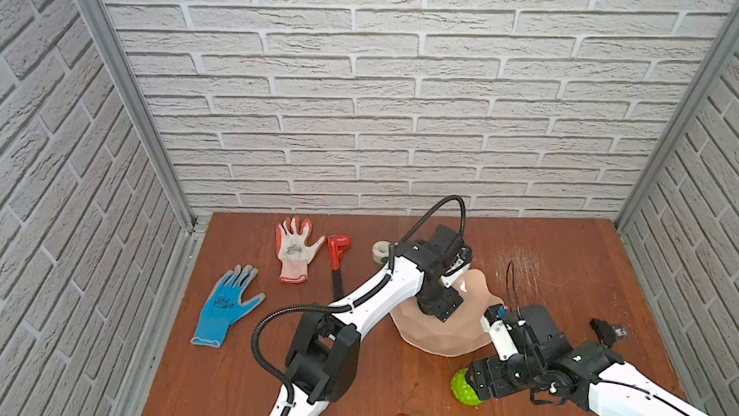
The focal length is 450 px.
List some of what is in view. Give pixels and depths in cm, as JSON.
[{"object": "red white work glove", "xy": [296, 249], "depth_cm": 116.1}, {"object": "black utility knife", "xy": [606, 333], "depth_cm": 101.5}]
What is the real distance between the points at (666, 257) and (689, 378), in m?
0.287
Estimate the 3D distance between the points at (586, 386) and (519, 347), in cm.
12.2
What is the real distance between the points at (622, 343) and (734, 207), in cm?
35.0
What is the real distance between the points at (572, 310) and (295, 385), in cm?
70.8
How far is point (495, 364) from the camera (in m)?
0.754
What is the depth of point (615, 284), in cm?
112.3
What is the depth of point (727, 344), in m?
0.902
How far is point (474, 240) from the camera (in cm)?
121.6
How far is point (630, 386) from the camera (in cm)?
54.2
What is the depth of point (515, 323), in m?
0.670
